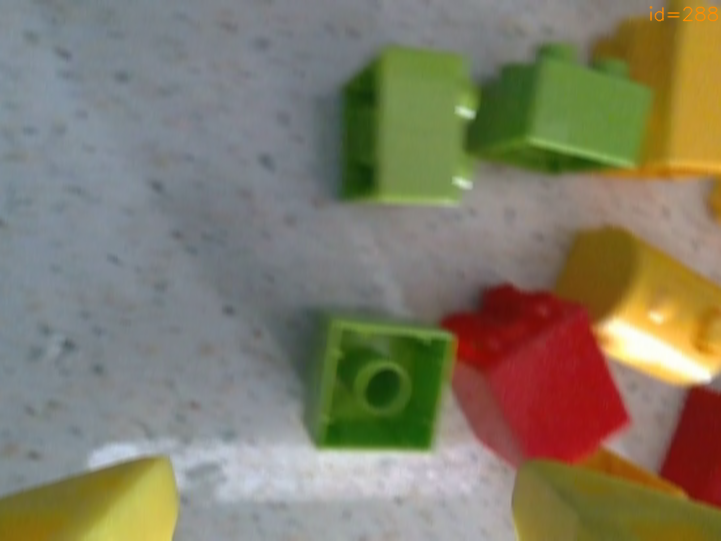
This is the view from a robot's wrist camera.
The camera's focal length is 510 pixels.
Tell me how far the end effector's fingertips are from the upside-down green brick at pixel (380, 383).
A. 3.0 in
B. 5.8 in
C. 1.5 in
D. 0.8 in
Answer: C. 1.5 in
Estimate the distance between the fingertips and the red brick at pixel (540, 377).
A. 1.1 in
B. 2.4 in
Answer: B. 2.4 in
